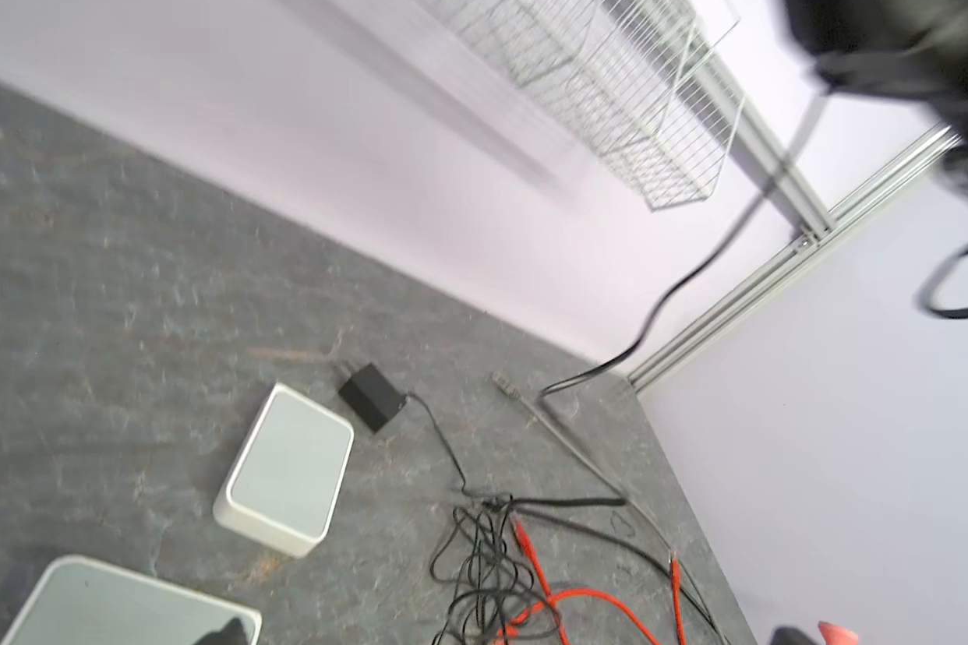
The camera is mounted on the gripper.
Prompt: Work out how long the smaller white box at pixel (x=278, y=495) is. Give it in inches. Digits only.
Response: 4

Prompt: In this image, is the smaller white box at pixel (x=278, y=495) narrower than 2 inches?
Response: No

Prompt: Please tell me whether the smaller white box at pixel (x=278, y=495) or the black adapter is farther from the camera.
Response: black adapter

